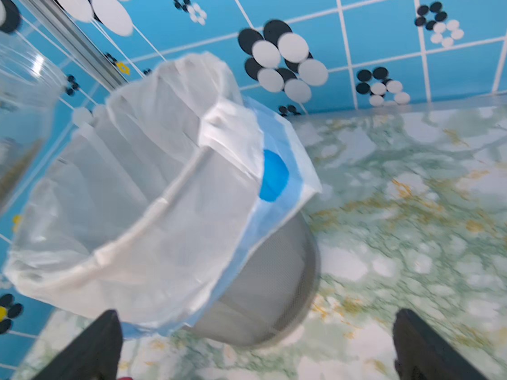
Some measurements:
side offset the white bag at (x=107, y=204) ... left 173 mm
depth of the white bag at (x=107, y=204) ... 362 mm
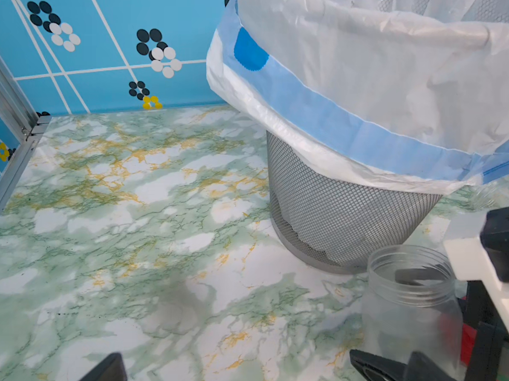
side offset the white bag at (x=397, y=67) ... right 71 mm
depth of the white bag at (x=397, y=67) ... 147 mm
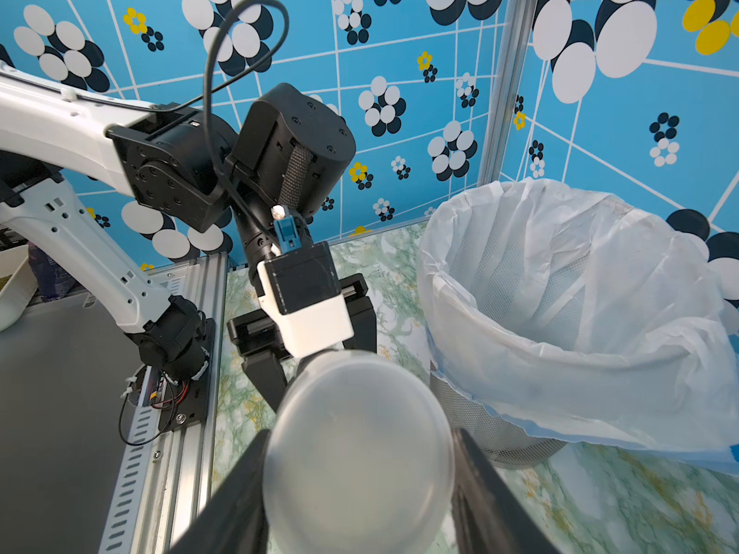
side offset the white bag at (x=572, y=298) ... right 271 mm
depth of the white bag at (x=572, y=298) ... 384 mm
